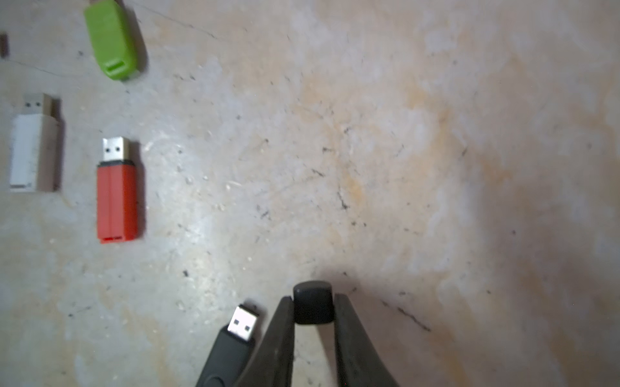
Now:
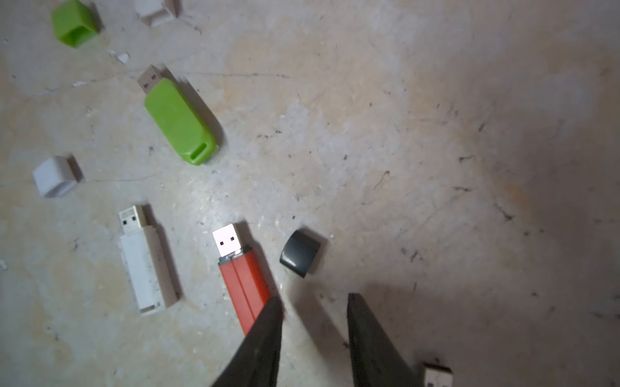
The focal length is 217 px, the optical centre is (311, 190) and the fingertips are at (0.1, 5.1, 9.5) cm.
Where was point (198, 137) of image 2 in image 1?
[120, 55]
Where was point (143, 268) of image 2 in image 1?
[28, 149]
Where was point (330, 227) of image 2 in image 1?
[207, 170]
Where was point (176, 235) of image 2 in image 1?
[74, 134]
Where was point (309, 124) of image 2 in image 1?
[219, 81]
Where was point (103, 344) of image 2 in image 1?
out of view
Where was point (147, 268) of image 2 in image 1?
[31, 149]
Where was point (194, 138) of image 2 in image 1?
[116, 55]
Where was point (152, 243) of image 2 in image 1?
[47, 131]
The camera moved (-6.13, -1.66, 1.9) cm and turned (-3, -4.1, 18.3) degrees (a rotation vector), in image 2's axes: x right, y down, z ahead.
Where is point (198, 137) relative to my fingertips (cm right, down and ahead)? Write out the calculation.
Same point in image 1: (120, 55)
Lens distortion: small
Without the rotation = (120, 55) rotated by (3, 4.1, -18.3) degrees = (109, 111)
Parallax in x = 109 - 198 = -89 px
Pixels from centre = 109 - 311 = -202 px
Depth = (focal length * move right - pixels from centre * move ahead) / parallax = (217 * (-6.13) - (-202) * 1.9) / (-89) = (-1330.21 - (-383.8)) / (-89) = -946.41 / (-89) = 10.6 cm
Right of the camera ≈ -5.5 cm
Down from the camera ≈ -2.4 cm
From the fingertips = (right, down, depth) - fingertips = (-5.5, -2.4, 10.6) - (0.1, 5.1, 9.5) = (-5.6, -7.5, 1.1) cm
If I closed now, would that point be between the fingertips? no
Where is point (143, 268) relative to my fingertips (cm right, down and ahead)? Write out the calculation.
Same point in image 1: (28, 149)
Lens distortion: small
Without the rotation = (28, 149) rotated by (3, 4.1, -18.3) degrees = (66, 223)
Parallax in x = 66 - 143 = -77 px
Pixels from centre = 66 - 311 = -245 px
Depth = (focal length * move right - pixels from centre * move ahead) / parallax = (217 * (-6.13) - (-245) * 1.9) / (-77) = (-1330.21 - (-465.5)) / (-77) = -864.71 / (-77) = 11.2 cm
Right of the camera ≈ -8.7 cm
Down from the camera ≈ 3.8 cm
From the fingertips = (right, down, depth) - fingertips = (-8.7, 3.8, 11.2) - (0.1, 5.1, 9.5) = (-8.8, -1.3, 1.7) cm
If I closed now, would that point be between the fingertips? no
